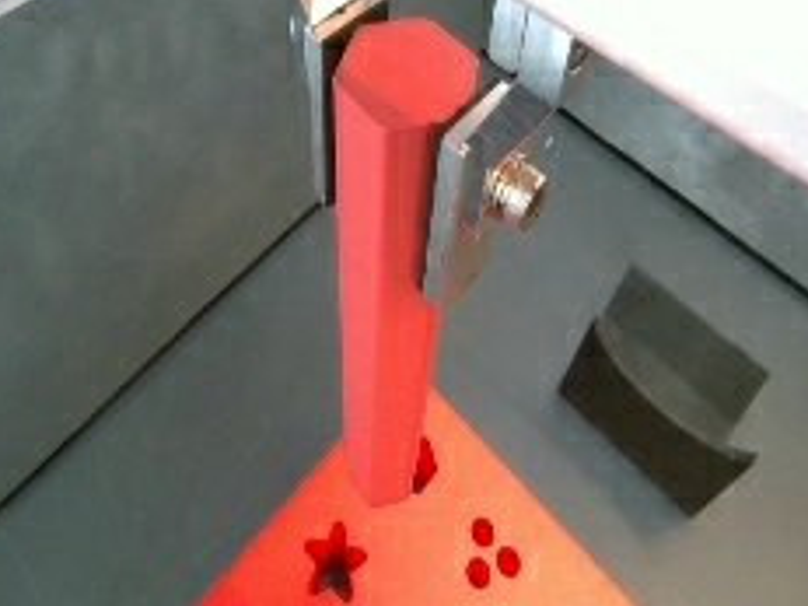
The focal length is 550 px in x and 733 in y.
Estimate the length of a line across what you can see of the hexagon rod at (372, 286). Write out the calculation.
Actual size ≈ 13.8 cm
Edges: (346, 455), (414, 19)
Apparent size = √((414 - 346)² + (455 - 19)²) = 441 px
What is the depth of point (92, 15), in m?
0.37
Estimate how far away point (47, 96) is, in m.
0.36
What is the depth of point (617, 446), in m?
0.43
